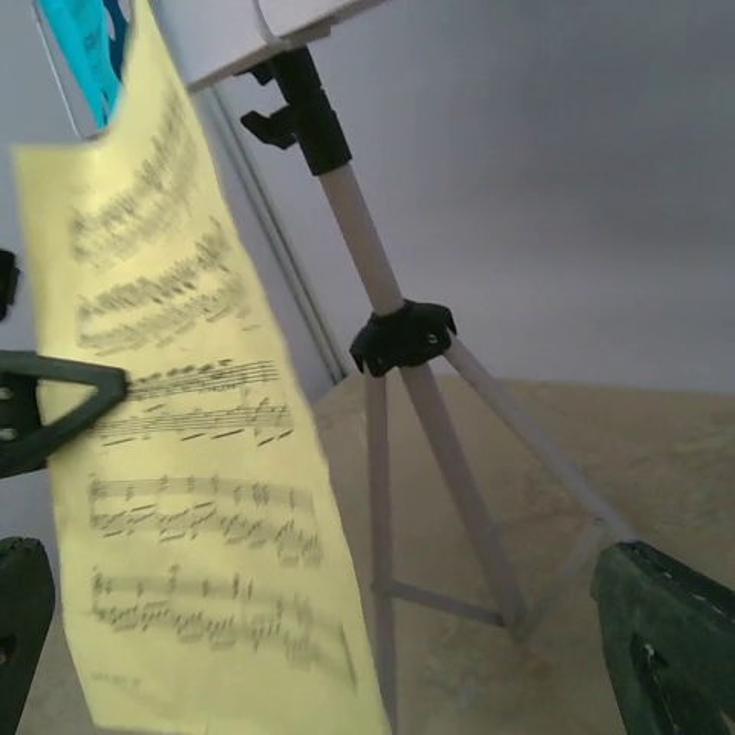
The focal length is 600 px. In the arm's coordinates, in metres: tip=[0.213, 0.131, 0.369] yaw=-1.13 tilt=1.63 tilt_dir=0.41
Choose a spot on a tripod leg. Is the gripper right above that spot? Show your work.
Tripod leg: at (377, 427)
Where the gripper would land: below the picture
Gap right in the picture ≈ -0.012 m
Gap up in the picture ≈ 0.246 m
Picture right, in the arm's axes = (cos(yaw), sin(yaw)) = (cos(-1.13), sin(-1.13)) = (0.427, -0.904)
Picture up, in the arm's axes = (-sin(yaw), cos(yaw)) = (0.904, 0.427)
Move = gap right * picture right + gap up * picture up = -0.012 * (0.427, -0.904) + 0.246 * (0.904, 0.427) = (0.217, 0.116) m
New position = tip + move = (0.213, 0.131) + (0.217, 0.116) = (0.430, 0.247) m
Length of the move = sqrt(0.217^2 + 0.116^2) = 0.246 m
Lined up (within 0.02 m)? 0.246 >= 0.02, so no
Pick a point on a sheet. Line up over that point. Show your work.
Sheet: at (215, 616)
Where the gripper would land: below the picture
Gap right in the picture ≈ -0.090 m
Gap up in the picture ≈ 0.114 m
Picture right, in the arm's axes = (cos(yaw), sin(yaw)) = (cos(-1.13), sin(-1.13)) = (0.427, -0.904)
Picture up, in the arm's axes = (-sin(yaw), cos(yaw)) = (0.904, 0.427)
Move = gap right * picture right + gap up * picture up = -0.090 * (0.427, -0.904) + 0.114 * (0.904, 0.427) = (0.065, 0.130) m
New position = tip + move = (0.213, 0.131) + (0.065, 0.130) = (0.278, 0.261) m
Length of the move = sqrt(0.065^2 + 0.130^2) = 0.145 m
Lined up to begin with (within 0.02 m)? 0.145 >= 0.02, so no
